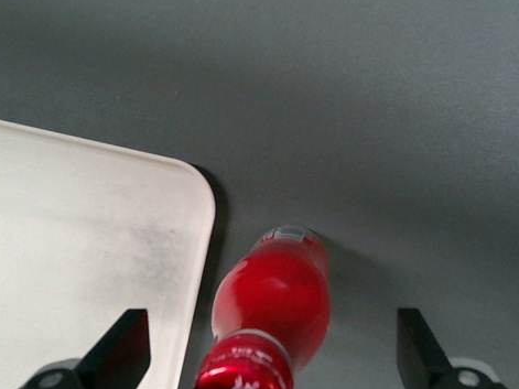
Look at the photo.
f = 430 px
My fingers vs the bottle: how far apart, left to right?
right by 0.1 cm
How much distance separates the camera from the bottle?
15.7 cm
